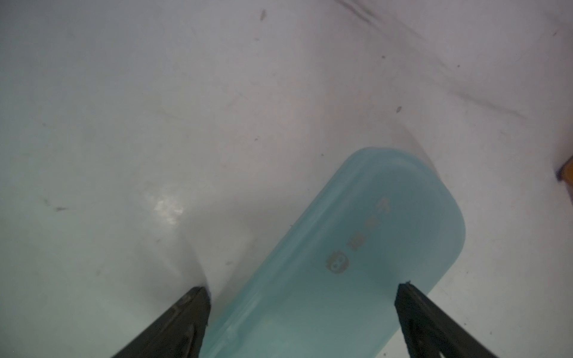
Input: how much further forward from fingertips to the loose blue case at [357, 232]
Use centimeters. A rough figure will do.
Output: 2 centimeters
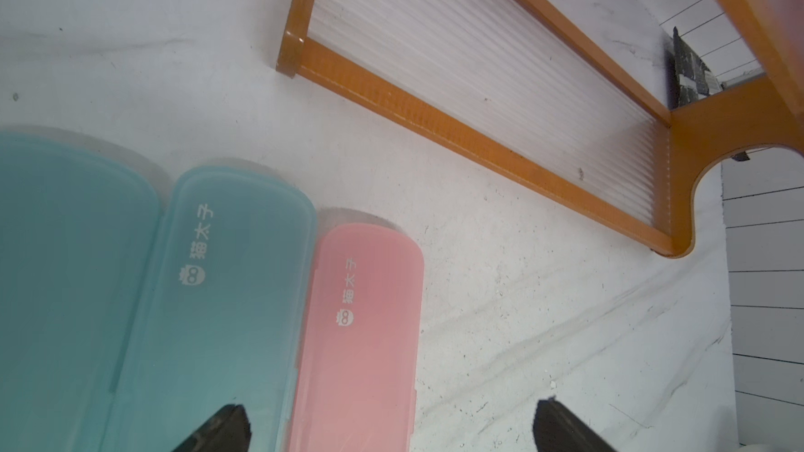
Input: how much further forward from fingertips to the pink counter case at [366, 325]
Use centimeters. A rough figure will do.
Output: 8 centimeters
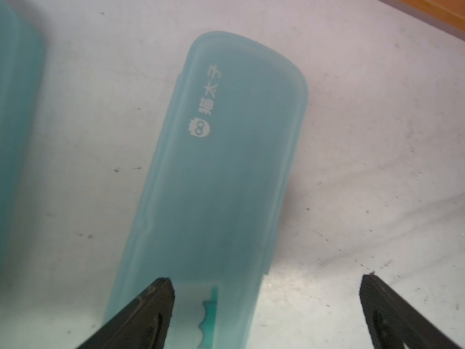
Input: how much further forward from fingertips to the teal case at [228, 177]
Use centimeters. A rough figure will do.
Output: 5 centimeters
